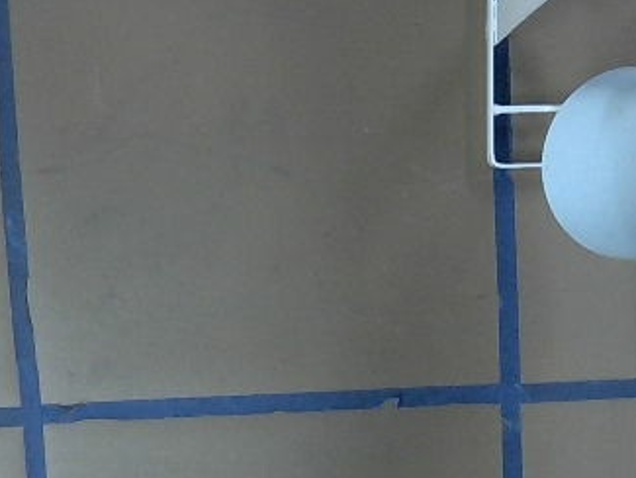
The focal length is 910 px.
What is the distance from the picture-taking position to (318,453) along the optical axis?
0.453 metres

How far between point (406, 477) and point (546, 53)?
0.219 m

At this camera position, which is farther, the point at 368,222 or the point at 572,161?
the point at 368,222

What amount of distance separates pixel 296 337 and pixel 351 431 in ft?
0.179

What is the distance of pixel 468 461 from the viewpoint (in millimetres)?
449

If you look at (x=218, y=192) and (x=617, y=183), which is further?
(x=218, y=192)

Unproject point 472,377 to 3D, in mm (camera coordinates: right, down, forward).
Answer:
(77, 69, 446)

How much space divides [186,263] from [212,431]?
0.085 meters

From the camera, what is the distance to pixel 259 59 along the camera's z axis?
0.443 meters

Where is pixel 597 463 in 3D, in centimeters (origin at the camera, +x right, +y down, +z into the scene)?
(14.0, 11.2, 44.6)

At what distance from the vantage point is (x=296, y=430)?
1.484 ft

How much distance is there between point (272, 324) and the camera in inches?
17.71

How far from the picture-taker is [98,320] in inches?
17.88

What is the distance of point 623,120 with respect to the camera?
0.305 meters

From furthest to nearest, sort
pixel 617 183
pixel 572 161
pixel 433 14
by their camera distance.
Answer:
pixel 433 14 → pixel 572 161 → pixel 617 183

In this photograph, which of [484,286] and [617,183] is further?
[484,286]

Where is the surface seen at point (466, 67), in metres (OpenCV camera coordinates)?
(0.072, -0.082, 0.438)

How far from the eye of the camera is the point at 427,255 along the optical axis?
0.444 metres

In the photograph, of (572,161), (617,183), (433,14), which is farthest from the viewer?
(433,14)

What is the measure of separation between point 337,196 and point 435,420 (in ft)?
0.397

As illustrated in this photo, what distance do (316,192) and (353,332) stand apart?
0.071 meters

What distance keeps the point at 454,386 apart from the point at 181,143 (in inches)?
7.06

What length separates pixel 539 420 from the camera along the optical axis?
1.463ft
